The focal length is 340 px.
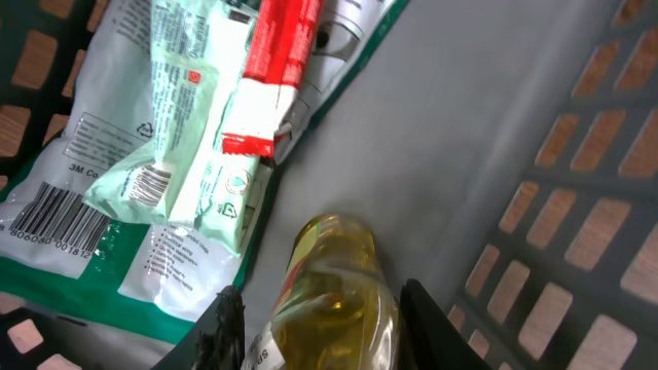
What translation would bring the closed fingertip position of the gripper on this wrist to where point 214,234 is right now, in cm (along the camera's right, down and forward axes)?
(-5.8, -0.8, 7.5)

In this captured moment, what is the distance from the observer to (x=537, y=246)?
5.47 inches

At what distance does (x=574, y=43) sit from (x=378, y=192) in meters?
0.127

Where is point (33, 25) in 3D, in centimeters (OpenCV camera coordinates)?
(-13.4, -7.3, 15.0)

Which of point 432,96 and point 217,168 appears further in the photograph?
point 432,96

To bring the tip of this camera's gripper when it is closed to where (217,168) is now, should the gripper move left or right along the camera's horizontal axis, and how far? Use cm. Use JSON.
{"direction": "left", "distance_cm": 5.3}

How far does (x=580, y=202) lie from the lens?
12.8cm

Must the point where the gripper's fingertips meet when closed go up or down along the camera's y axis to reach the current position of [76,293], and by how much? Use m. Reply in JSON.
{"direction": "down", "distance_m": 0.026}

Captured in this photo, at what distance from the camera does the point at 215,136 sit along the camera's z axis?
0.529 ft

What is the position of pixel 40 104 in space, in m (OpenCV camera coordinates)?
(-0.145, -0.041, 0.165)

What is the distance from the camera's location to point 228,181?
6.21 inches

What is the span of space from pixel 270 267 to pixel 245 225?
0.141ft

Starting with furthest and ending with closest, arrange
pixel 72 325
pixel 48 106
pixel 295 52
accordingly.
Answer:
pixel 72 325
pixel 48 106
pixel 295 52

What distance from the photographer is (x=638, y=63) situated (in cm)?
13.1

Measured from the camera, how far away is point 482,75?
0.181 m

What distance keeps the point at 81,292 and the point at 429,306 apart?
19.7 cm

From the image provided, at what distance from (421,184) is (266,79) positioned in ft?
0.334

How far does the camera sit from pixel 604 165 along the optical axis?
0.124m

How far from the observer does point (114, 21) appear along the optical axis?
16.5 cm

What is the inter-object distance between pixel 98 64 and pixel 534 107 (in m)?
0.225

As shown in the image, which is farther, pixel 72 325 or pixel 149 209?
pixel 72 325

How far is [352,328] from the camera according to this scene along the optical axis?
0.243 feet

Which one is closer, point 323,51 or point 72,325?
point 323,51

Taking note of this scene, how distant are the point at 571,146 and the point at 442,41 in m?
0.084

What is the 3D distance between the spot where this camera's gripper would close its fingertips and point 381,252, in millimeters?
106

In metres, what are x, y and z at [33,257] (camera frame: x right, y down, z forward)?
(-0.148, 0.036, 0.165)

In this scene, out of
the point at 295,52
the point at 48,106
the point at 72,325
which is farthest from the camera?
the point at 72,325
